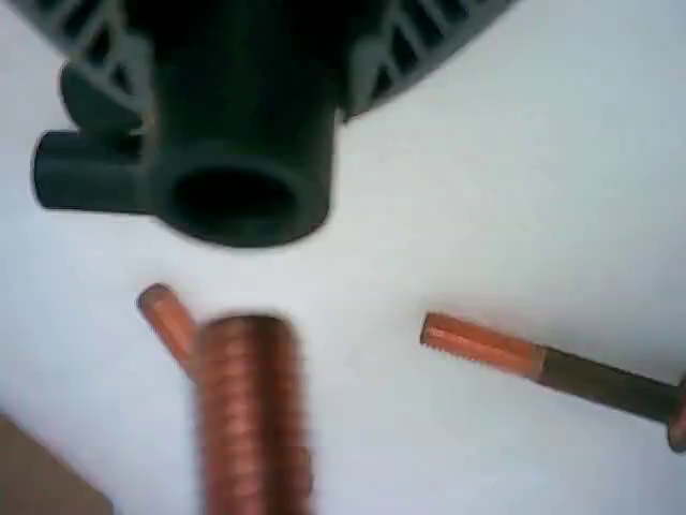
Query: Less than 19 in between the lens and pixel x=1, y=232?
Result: yes
